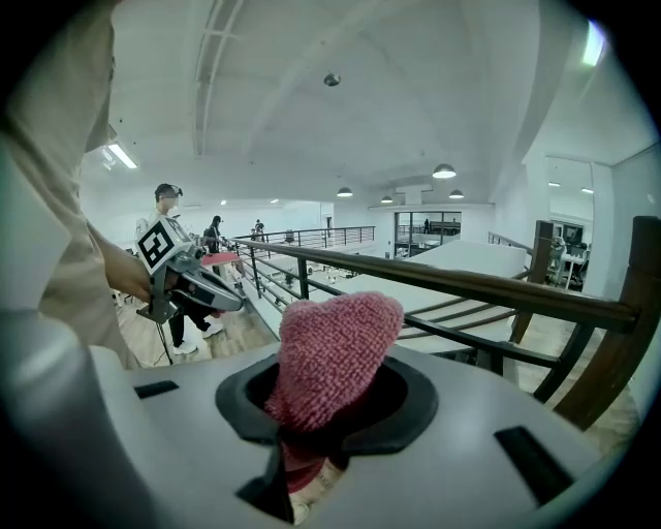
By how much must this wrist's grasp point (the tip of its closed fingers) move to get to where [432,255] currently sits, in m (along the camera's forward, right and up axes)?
(1.655, 1.339, 0.133)

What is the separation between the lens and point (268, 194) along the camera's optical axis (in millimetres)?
4971

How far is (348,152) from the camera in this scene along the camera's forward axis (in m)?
4.43

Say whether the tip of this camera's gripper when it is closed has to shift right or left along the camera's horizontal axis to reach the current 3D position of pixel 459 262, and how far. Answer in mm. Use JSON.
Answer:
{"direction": "right", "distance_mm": 1549}

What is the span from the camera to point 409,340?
2.09 metres

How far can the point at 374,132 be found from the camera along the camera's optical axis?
3.41m

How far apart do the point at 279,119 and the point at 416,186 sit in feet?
17.96

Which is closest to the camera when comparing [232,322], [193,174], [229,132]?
[232,322]

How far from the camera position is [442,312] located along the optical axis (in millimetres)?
1693

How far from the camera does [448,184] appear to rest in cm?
506.2

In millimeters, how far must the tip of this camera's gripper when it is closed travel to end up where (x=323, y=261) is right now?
795

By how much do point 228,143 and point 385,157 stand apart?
4.85m

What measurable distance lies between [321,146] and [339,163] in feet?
4.18

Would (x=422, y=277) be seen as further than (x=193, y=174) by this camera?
No

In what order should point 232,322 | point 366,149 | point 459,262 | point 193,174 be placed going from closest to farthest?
point 459,262 < point 232,322 < point 193,174 < point 366,149

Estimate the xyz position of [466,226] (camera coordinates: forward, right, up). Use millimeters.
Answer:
(5523, 6206, 1571)

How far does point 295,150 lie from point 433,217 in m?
7.00

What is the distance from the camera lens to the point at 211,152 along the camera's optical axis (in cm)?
317.2

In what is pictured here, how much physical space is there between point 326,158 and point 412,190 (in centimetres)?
369.7

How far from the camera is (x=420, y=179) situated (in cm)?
577.5

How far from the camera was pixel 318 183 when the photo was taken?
578.1 centimetres

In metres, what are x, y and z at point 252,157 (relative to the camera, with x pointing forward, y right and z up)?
(3.951, -2.241, 3.155)

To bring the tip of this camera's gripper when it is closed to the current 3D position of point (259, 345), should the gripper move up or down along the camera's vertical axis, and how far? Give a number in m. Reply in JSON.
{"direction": "down", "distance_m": 0.847}

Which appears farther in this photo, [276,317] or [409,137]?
[409,137]

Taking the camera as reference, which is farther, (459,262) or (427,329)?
(459,262)

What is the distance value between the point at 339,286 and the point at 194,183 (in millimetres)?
4995

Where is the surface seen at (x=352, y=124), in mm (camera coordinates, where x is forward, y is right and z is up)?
(3133, 644, 3429)
